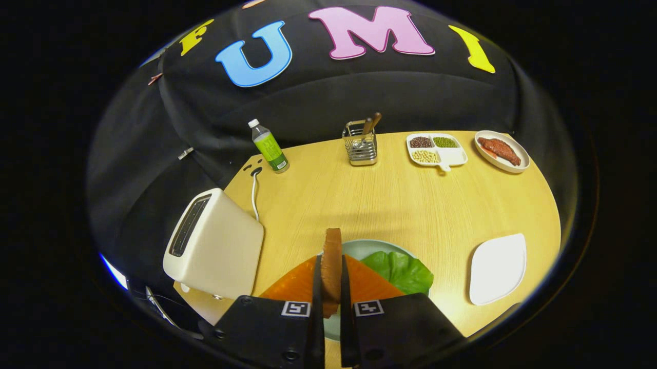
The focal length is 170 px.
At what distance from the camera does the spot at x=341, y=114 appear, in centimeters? 54.2
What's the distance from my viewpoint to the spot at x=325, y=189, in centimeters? 40.9
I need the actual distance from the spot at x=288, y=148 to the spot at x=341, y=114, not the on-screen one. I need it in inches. 11.2
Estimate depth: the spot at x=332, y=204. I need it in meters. 0.367
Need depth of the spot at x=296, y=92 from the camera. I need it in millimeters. 488
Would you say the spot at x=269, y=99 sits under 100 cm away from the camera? yes
